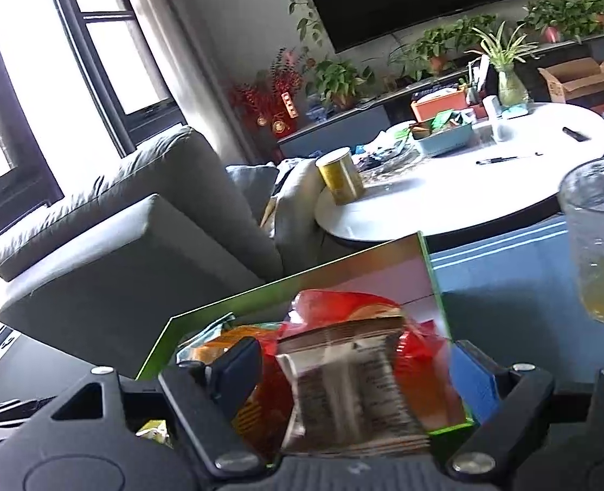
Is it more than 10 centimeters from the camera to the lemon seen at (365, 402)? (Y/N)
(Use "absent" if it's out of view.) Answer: absent
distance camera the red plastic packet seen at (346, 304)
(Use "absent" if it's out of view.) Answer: From the viewpoint of this photo, the red plastic packet seen at (346, 304) is 27.3 centimeters away.
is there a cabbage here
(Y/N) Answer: N
